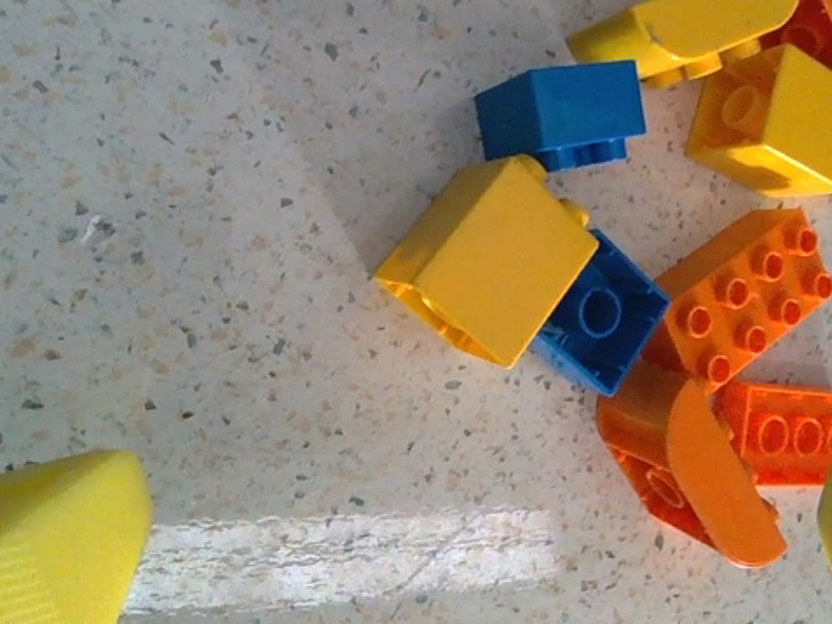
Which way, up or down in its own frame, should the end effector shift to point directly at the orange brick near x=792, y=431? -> down
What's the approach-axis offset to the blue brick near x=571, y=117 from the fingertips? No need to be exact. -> 9 cm
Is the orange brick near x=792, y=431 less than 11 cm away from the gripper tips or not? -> no
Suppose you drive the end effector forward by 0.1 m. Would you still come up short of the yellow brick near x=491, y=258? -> no
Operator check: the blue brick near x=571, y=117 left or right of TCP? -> right
